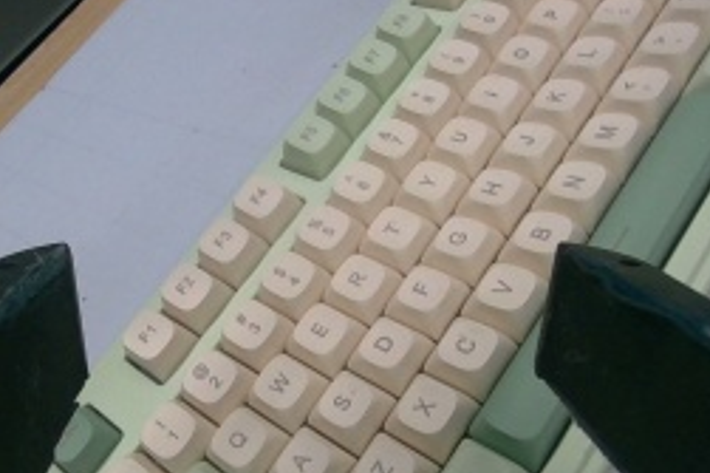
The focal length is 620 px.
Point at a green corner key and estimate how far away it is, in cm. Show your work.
Position in the image: (89, 443)
Endpoints: (64, 471), (103, 419)
Size in the image = sqrt((103 - 64)^2 + (471 - 419)^2) = 65 px
Physical size ≈ 1.8 cm
Depth = focal length * physical size / size in the image = 620 * 1.8 / 65 = 17.2 cm
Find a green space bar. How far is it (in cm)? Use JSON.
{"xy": [671, 157], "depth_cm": 16.1}
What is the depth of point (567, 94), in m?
0.182
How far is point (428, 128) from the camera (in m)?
0.196
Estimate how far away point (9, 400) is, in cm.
7.9
